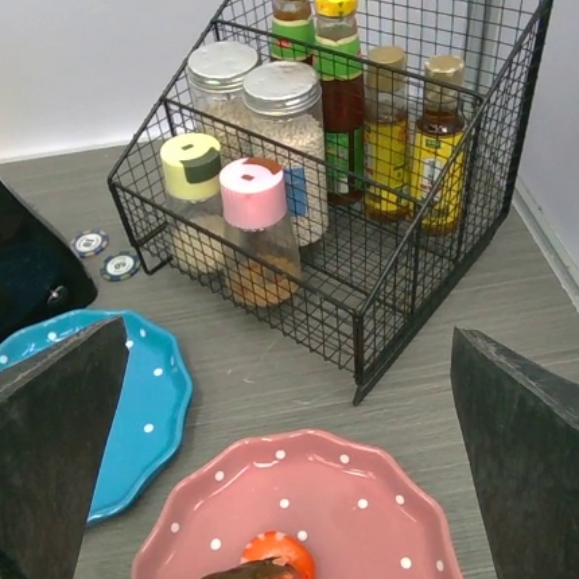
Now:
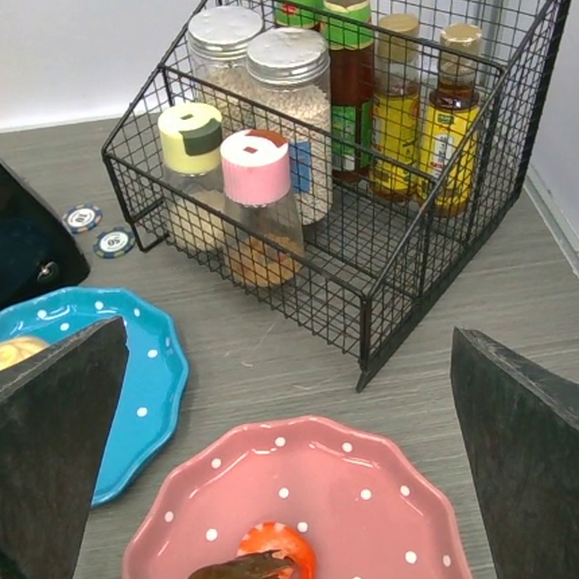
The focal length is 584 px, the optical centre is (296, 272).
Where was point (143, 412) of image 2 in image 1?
[150, 428]
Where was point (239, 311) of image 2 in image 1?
[240, 330]
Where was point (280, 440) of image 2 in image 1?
[280, 453]
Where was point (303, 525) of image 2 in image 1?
[303, 534]
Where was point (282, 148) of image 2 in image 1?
[277, 175]
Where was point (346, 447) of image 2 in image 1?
[343, 459]
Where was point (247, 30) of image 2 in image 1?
[242, 64]
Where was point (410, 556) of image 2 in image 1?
[405, 562]
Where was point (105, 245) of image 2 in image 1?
[112, 269]
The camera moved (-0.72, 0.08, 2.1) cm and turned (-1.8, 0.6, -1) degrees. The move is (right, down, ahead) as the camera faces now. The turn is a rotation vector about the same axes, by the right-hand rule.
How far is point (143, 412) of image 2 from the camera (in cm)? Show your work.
In image 1: (150, 428)
Lens distortion: small
Corrected for the turn = (150, 428) rotated by (1.8, -0.6, 1) degrees = (142, 406)
Shift in y = 406 − 412 = -6 px, too small to triangulate
Depth ≈ 41.6 cm
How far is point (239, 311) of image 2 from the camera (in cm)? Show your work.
In image 1: (240, 330)
Lens distortion: small
Corrected for the turn = (240, 330) rotated by (1.8, -0.6, 1) degrees = (233, 311)
Shift in x = 233 − 239 = -6 px, too small to triangulate
Depth ≈ 48.5 cm
